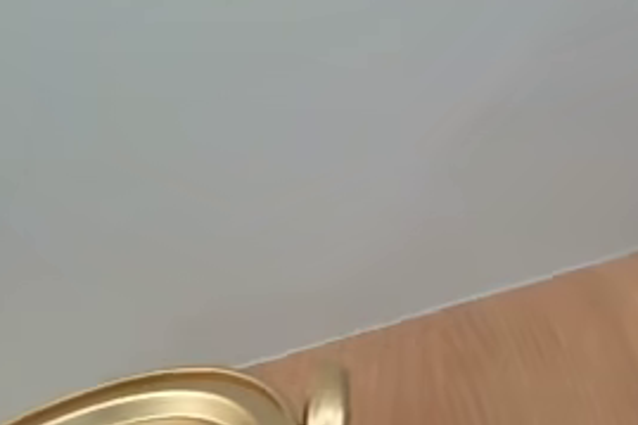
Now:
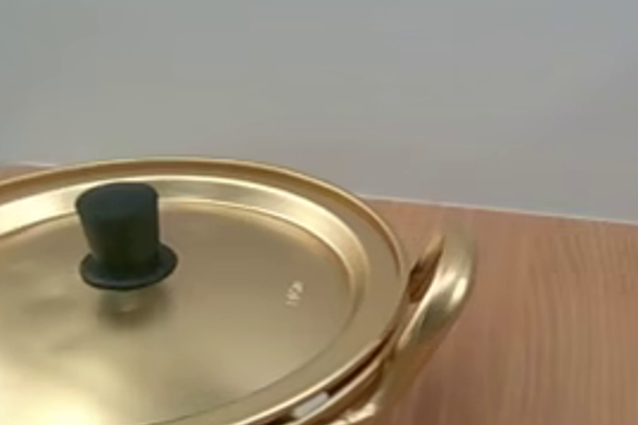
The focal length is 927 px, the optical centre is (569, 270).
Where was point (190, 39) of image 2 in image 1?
[53, 280]
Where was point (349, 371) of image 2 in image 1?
out of view
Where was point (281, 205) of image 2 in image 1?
[162, 406]
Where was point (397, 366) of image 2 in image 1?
out of view
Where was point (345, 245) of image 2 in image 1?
[234, 419]
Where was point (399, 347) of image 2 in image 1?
out of view
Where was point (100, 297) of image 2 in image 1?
out of view
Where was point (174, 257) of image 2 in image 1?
out of view
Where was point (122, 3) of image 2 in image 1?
out of view
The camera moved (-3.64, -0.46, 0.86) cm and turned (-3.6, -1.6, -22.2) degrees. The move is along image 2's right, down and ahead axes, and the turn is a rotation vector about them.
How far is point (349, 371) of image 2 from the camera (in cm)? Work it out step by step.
Match in image 1: out of view, so can't triangulate
Depth by eye ≈ 24.2 cm
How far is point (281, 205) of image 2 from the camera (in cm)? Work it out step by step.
Match in image 1: (162, 406)
Lens distortion: small
Corrected for the turn = (162, 406) rotated by (3.6, 1.6, 22.2) degrees = (183, 191)
Disparity in x = 183 - 281 = -98 px
Pixels from centre = 183 - 569 = -386 px
Depth = (focal length * move right - pixels from centre * move ahead) / disparity = (927 * (-3.64) - (-386) * 0.86) / (-98) = (-3374.28 - (-331.96)) / (-98) = -3042.32 / (-98) = 31.0 cm
